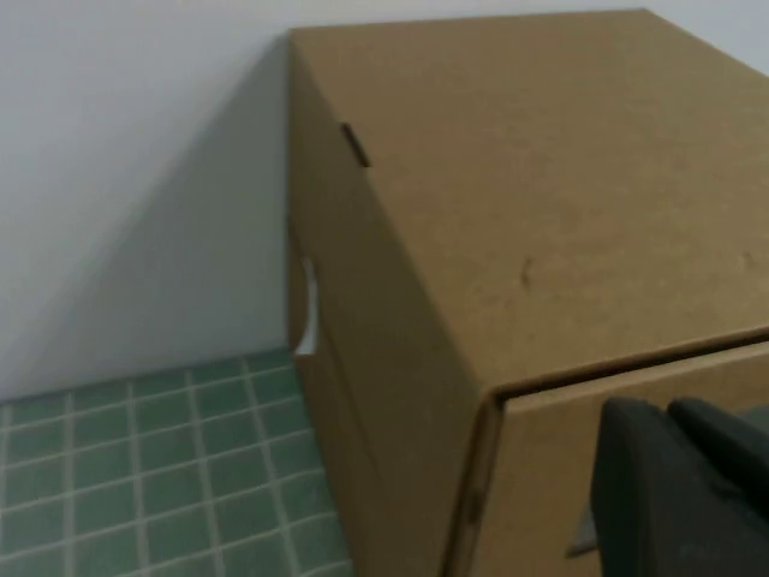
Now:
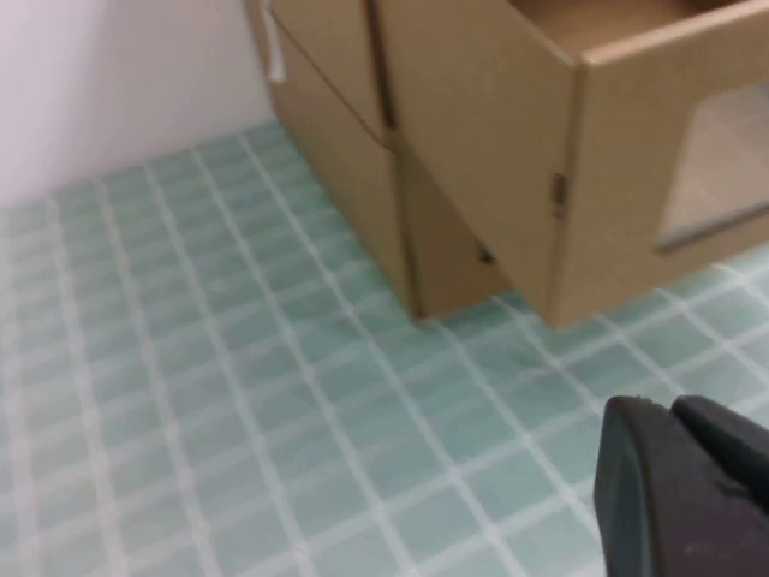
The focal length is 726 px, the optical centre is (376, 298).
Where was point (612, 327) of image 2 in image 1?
out of view
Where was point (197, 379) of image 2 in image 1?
out of view
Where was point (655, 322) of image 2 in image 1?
out of view
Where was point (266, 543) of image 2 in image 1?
out of view
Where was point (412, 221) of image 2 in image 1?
out of view
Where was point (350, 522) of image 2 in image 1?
out of view
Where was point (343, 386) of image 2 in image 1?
out of view
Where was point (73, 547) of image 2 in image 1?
out of view
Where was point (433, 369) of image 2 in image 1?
out of view
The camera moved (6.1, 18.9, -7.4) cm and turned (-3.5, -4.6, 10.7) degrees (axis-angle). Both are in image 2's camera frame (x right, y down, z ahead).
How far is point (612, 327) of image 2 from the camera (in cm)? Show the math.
Same point in image 1: out of view, so can't triangulate
Depth ~ 48.2 cm
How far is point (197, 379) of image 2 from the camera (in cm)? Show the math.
Same point in image 1: out of view, so can't triangulate
Depth ~ 51.7 cm
